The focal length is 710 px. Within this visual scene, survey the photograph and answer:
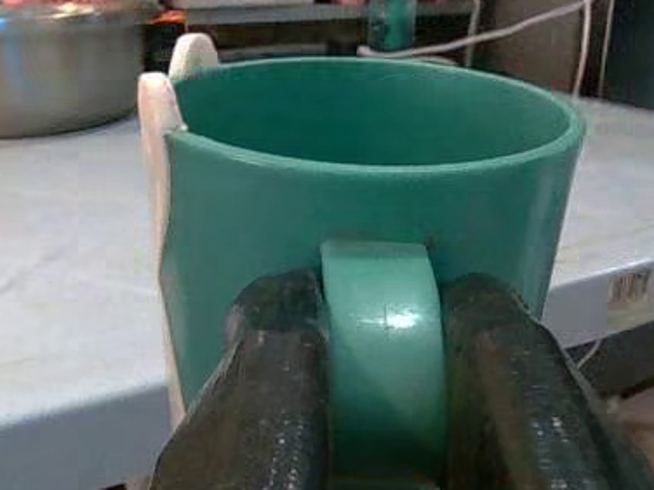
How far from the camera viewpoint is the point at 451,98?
0.16m

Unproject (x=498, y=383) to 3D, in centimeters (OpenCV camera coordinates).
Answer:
(1.6, 1.3, 6.7)

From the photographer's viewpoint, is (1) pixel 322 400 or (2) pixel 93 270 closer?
(1) pixel 322 400

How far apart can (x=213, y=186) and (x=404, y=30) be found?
0.92 m

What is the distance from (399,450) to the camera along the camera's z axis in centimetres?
7.8

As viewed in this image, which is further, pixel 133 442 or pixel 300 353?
pixel 133 442

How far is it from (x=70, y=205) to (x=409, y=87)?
0.30m

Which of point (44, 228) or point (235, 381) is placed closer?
point (235, 381)

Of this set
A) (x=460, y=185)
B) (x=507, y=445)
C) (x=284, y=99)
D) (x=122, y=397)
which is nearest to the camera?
(x=507, y=445)

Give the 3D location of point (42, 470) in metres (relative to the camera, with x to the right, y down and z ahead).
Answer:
(-0.096, 0.076, 0.231)

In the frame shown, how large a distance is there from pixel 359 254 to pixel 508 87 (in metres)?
0.07

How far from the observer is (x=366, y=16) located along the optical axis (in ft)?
3.35

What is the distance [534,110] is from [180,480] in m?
0.11

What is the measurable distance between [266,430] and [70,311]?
233 mm

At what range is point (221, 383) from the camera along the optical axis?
68mm

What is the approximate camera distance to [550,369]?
0.225 ft

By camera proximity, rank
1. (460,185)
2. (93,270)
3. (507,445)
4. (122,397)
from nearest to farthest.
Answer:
1. (507,445)
2. (460,185)
3. (122,397)
4. (93,270)

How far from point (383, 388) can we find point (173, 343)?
6.5 centimetres

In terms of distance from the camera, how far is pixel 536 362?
0.07m

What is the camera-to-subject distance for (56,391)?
0.23 m

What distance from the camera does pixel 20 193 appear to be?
0.44 m

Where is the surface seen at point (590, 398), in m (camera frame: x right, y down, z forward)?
(0.025, 0.014, 0.066)

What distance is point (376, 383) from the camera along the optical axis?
78mm
